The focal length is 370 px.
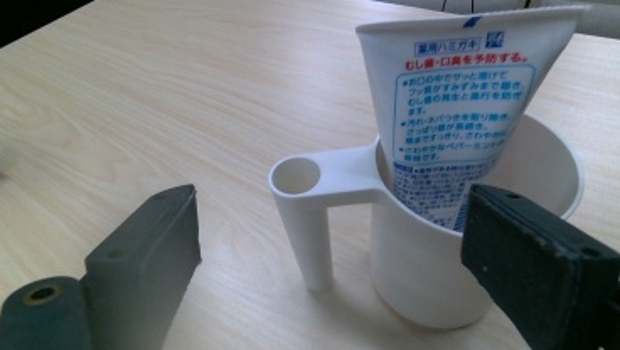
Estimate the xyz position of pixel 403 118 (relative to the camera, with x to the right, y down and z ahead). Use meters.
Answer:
(0.030, -0.018, 0.121)

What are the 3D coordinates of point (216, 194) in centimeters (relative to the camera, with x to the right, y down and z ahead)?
(-7.1, 1.5, 27.6)

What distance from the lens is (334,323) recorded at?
202mm

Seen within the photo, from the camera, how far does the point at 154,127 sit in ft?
1.115

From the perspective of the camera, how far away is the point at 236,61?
1.326 ft

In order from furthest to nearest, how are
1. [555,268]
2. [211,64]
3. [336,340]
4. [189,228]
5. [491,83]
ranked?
[211,64], [336,340], [491,83], [189,228], [555,268]

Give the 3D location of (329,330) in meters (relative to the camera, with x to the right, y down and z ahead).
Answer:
(0.011, 0.086, 0.200)

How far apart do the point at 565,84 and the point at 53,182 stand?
1.458 feet

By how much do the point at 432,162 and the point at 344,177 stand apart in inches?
1.29

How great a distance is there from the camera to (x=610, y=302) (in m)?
0.065

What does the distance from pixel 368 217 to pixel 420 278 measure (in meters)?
0.093

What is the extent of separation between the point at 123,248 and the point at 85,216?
0.821ft

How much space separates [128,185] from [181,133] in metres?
0.067

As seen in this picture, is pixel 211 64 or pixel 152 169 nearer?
pixel 152 169

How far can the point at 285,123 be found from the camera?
324 mm

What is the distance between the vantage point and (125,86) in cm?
39.3

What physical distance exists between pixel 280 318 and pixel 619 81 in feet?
1.094

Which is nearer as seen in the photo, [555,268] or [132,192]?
[555,268]

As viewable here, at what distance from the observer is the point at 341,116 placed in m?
0.323

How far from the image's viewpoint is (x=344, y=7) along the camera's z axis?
461mm

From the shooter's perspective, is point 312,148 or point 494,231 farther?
point 312,148

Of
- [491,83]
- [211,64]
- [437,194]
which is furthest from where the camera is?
[211,64]

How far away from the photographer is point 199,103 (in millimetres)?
358
